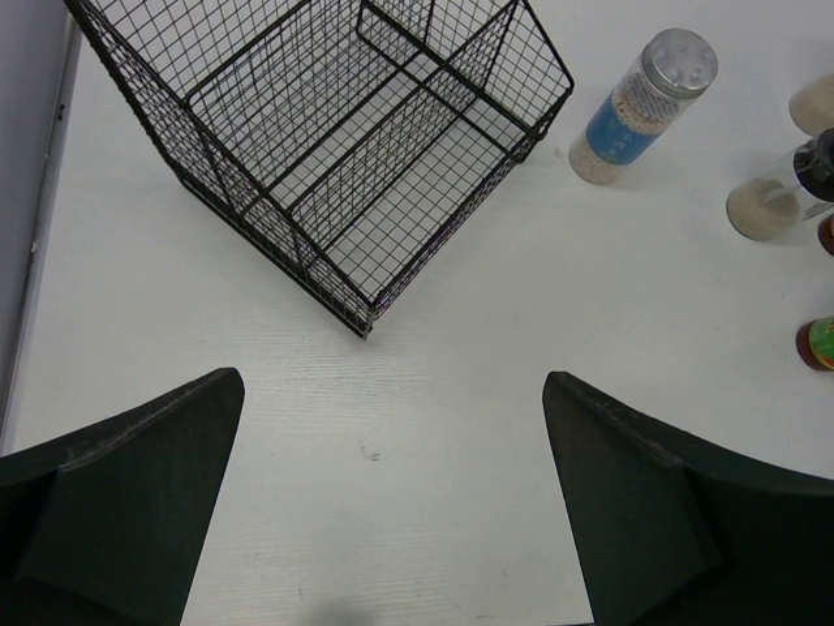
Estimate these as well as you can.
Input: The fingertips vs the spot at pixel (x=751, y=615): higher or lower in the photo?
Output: higher
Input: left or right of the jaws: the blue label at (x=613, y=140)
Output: right
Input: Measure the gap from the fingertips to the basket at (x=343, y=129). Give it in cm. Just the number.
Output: 40.8
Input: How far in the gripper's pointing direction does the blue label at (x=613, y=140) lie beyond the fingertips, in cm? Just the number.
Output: 33.3
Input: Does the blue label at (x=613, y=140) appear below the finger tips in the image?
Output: no
